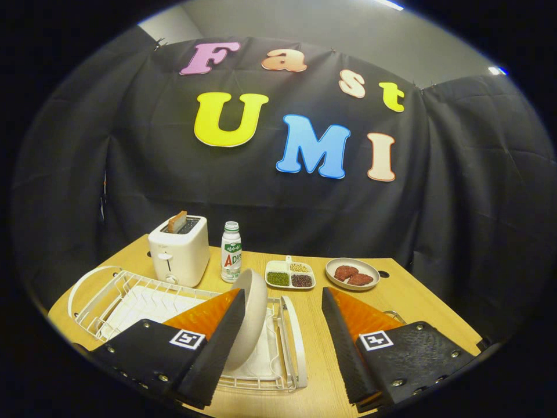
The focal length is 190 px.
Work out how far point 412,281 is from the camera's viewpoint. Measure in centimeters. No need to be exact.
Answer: 50 centimetres
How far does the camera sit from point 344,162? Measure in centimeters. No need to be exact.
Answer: 84 centimetres
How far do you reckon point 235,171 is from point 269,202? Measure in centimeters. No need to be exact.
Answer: 21 centimetres
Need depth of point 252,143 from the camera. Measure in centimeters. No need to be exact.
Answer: 78 centimetres
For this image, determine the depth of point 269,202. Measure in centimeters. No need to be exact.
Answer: 83 centimetres
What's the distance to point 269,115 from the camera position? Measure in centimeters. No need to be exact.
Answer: 76 centimetres
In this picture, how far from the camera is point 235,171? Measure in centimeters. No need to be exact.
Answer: 79 centimetres
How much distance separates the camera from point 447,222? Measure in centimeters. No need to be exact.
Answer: 71 centimetres
